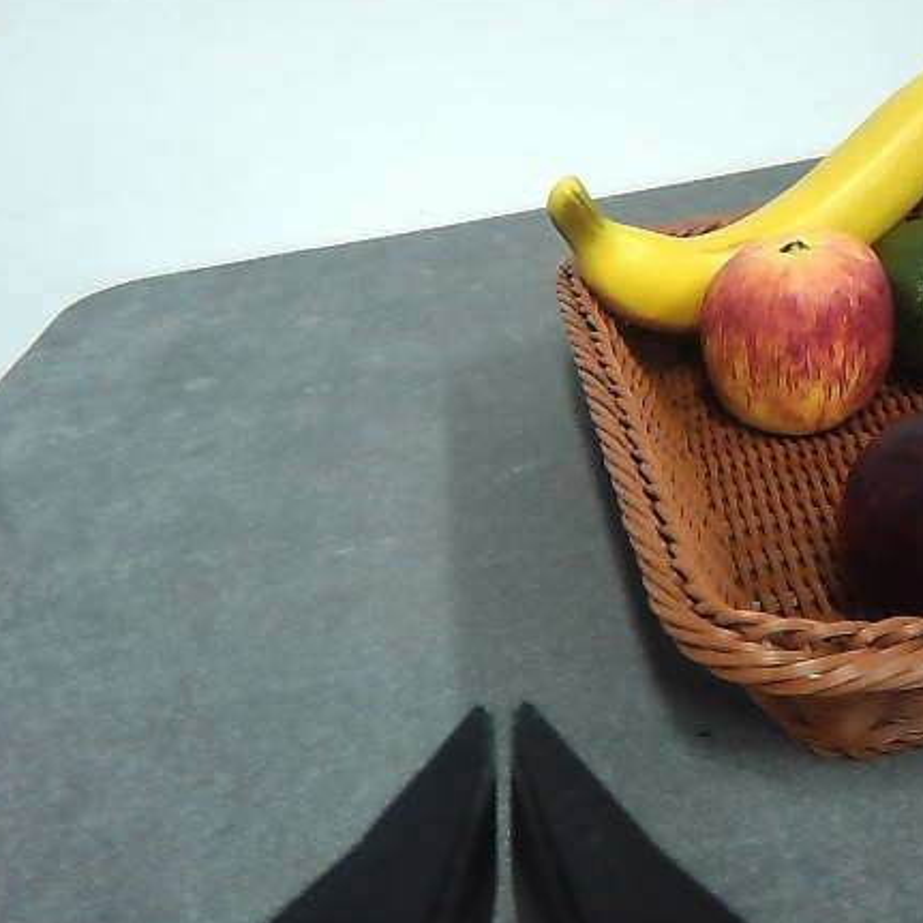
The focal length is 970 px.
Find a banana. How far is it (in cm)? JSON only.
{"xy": [652, 275], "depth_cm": 39.3}
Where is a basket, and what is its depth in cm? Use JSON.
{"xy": [729, 504], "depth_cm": 34.5}
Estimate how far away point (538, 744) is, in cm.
10.8
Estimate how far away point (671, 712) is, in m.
0.282
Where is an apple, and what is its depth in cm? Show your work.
Location: (795, 322)
Edges: (796, 232), (796, 433)
Size in pixels = 433 - 232 = 201 px
Physical size ≈ 7.3 cm
Distance from the camera = focal length · physical size / size in pixels = 970 · 7.3 / 201 = 35.2 cm
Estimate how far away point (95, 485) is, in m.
0.460
